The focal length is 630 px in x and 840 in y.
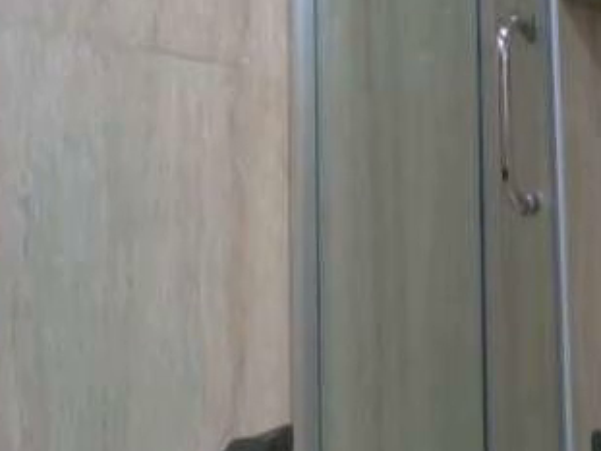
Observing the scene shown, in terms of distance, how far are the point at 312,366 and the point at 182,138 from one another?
287 mm

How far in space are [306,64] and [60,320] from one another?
15.99 inches

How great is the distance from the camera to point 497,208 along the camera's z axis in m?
0.62

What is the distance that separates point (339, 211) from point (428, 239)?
0.19 meters

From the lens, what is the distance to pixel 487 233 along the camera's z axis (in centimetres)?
63.1

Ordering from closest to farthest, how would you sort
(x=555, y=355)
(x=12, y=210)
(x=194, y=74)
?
1. (x=555, y=355)
2. (x=12, y=210)
3. (x=194, y=74)

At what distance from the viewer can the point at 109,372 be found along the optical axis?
0.82 meters

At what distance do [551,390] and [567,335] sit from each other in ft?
0.14

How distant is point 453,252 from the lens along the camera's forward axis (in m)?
0.68

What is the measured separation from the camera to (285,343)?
912 millimetres

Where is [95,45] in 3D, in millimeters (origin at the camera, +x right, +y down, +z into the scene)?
(-244, -164, 834)

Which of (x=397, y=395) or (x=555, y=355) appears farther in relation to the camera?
(x=397, y=395)

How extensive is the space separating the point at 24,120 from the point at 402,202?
44.2cm

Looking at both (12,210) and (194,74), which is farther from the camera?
(194,74)

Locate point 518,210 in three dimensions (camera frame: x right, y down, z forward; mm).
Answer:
(219, -11, 611)

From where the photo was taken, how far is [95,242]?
0.82 m

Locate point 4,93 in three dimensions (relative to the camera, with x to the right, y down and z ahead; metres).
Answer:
(-0.328, -0.111, 0.791)

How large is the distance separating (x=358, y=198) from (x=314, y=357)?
17.8cm

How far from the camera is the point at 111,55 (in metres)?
0.84

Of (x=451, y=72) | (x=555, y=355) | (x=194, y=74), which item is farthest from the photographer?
(x=194, y=74)

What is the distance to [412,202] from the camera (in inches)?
29.31

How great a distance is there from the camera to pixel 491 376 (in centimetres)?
62.3

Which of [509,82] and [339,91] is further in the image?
[339,91]
